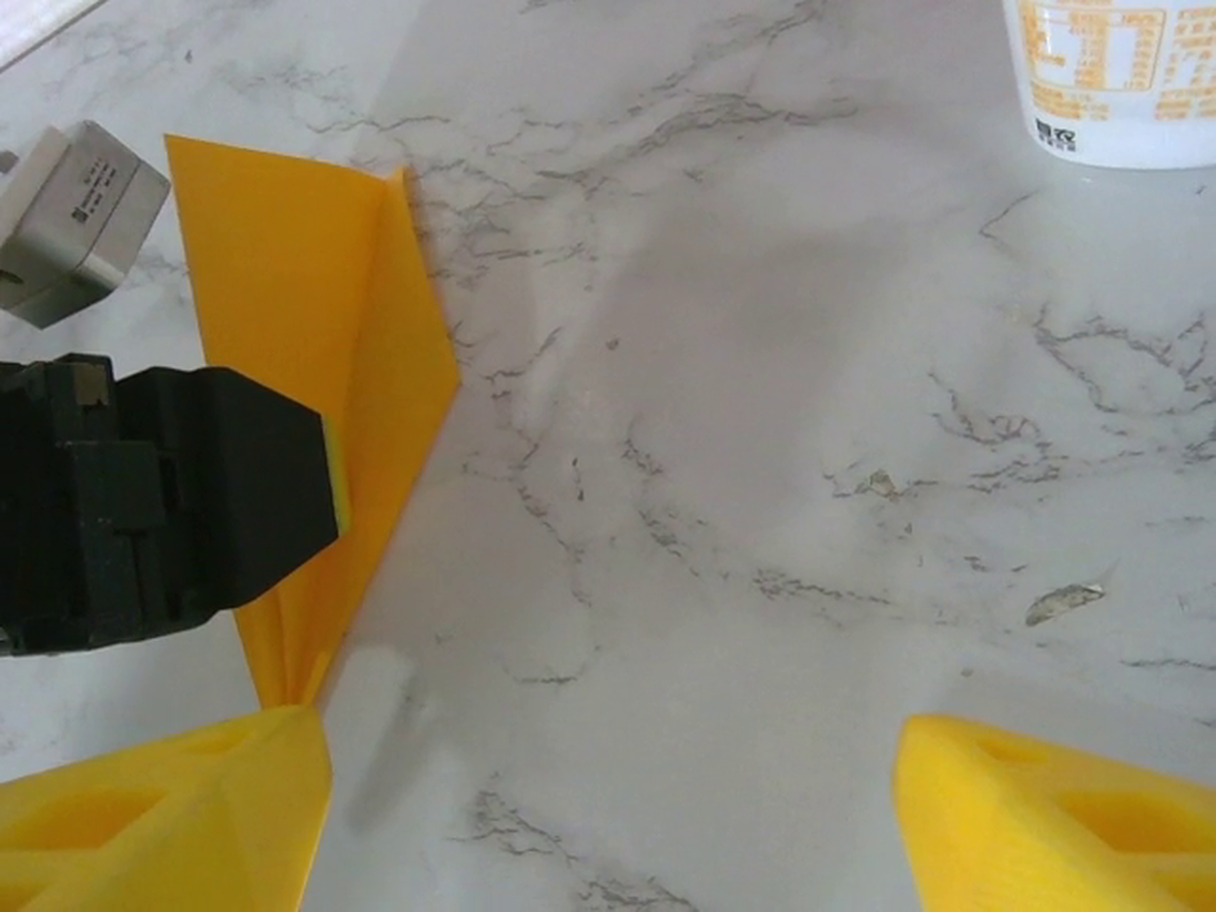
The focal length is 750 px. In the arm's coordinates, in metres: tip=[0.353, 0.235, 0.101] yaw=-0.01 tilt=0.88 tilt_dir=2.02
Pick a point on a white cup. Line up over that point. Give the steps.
White cup: pixel (1121, 76)
Going straight down, the gripper lands at: (798, 740)
Offset right in the picture ≈ 0.079 m
Offset up in the picture ≈ 0.115 m
Picture right, in the arm's axes = (cos(yaw), sin(yaw)) = (cos(-0.01), sin(-0.01)) = (1.000, -0.010)
Picture up, in the arm's axes = (-sin(yaw), cos(yaw)) = (0.010, 1.000)
Move = offset right · picture right + offset up · picture up = 0.079 · (1.000, -0.010) + 0.115 · (0.010, 1.000) = (0.080, 0.114) m
New position = tip + move = (0.353, 0.235) + (0.080, 0.114) = (0.433, 0.349) m
Distance to move = √(0.080² + 0.114²) = 0.139 m
Lined up to begin with (within 0.02 m)? 0.139 ≥ 0.02, so no
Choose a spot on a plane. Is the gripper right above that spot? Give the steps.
Plane: pixel (323, 304)
Going straight down, the gripper lands at: (798, 740)
Offset right in the picture ≈ -0.145 m
Offset up in the picture ≈ 0.138 m
Picture right, in the arm's axes = (cos(yaw), sin(yaw)) = (cos(-0.01), sin(-0.01)) = (1.000, -0.010)
Picture up, in the arm's axes = (-sin(yaw), cos(yaw)) = (0.010, 1.000)
Move = offset right · picture right + offset up · picture up = -0.145 · (1.000, -0.010) + 0.138 · (0.010, 1.000) = (-0.144, 0.139) m
New position = tip + move = (0.353, 0.235) + (-0.144, 0.139) = (0.209, 0.374) m
Distance to move = √((-0.144)² + 0.139²) = 0.200 m
Lined up (within 0.02 m)? 0.200 ≥ 0.02, so no
